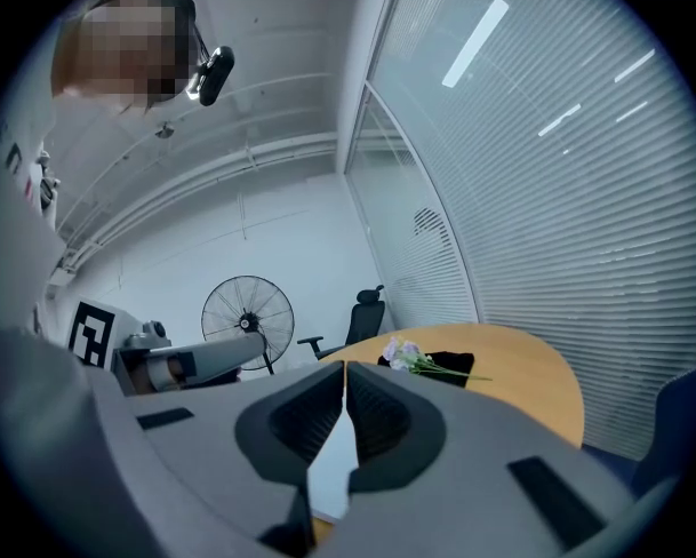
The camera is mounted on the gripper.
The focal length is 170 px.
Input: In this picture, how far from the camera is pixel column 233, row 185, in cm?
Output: 191.5 cm
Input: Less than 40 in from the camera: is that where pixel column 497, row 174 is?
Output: yes
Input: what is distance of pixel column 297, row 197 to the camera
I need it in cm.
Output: 199.9 cm
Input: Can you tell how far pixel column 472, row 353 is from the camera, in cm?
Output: 43.6 cm
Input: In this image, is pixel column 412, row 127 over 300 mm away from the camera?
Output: yes
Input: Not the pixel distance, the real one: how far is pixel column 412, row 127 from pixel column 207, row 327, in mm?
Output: 1992 mm
